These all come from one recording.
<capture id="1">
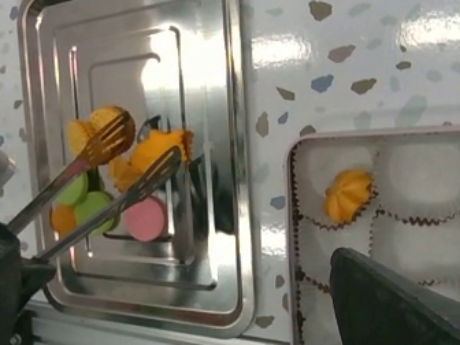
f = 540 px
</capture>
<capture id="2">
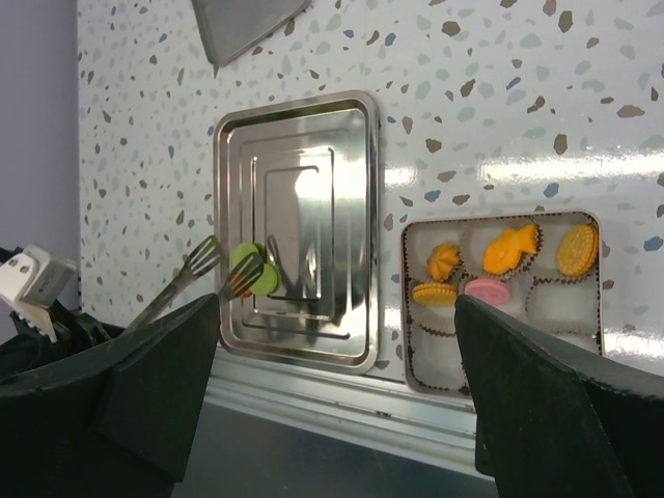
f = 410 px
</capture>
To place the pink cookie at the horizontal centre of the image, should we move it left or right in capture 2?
Left.
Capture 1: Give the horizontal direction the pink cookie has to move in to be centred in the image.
Right.
